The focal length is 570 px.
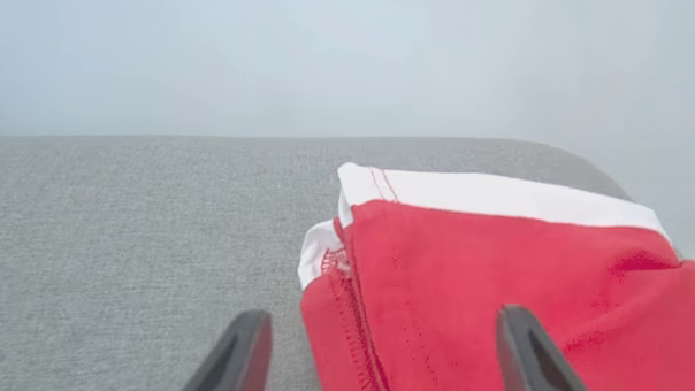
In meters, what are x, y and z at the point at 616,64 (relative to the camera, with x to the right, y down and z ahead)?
(0.275, -0.133, 0.587)

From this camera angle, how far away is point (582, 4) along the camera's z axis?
1.815 feet

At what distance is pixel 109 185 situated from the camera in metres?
0.349

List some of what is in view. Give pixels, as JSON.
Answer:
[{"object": "garment", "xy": [679, 390]}]

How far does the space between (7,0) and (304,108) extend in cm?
24.8

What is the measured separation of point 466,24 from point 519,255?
15.56 inches

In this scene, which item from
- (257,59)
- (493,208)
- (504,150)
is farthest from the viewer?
(257,59)

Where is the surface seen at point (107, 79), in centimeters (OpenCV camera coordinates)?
(-20.8, -9.8, 54.6)

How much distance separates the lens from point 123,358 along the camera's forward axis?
23.3cm

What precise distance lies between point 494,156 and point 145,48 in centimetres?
31.3

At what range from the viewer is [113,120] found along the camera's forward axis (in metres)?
0.563

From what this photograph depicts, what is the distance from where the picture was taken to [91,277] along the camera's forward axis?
27.3 centimetres

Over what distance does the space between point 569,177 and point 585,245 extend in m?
0.228

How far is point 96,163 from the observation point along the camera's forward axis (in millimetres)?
375

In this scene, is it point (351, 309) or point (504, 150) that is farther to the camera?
point (504, 150)

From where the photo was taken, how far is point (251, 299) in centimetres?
26.7

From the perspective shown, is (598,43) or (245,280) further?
(598,43)

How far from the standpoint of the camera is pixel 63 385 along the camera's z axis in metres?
0.220
